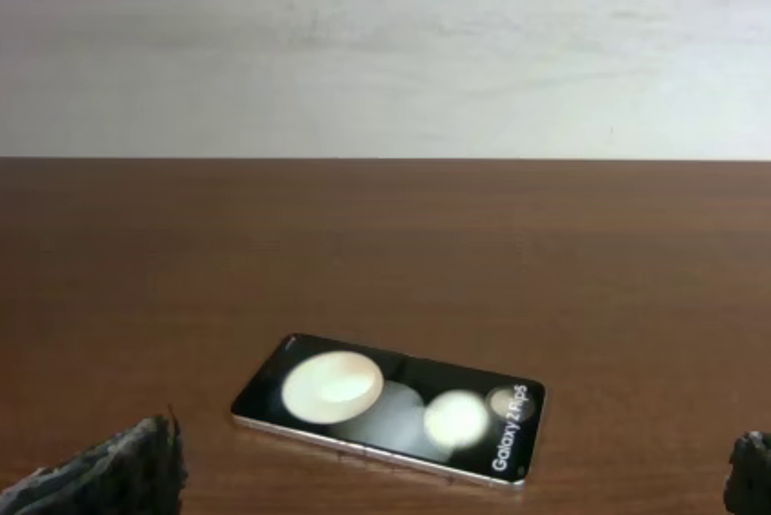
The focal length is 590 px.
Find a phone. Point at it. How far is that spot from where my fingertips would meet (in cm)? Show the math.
Where the fingertips would meet: at (463, 459), depth ≈ 9.5 cm
Phone: at (424, 414), depth ≈ 31.6 cm
Forward = object depth − fingertip depth = 31.6 − 9.5 = 22.1 cm
Right of the fingertips ≈ -2.3 cm
Down from the fingertips ≈ 5.4 cm
Total distance = √(forward² + right² + down²) = √(22.1² + (-2.3)² + 5.4²) = 22.9 cm
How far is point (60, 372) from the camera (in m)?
0.352
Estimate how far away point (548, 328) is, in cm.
39.0
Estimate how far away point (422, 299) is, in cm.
41.8
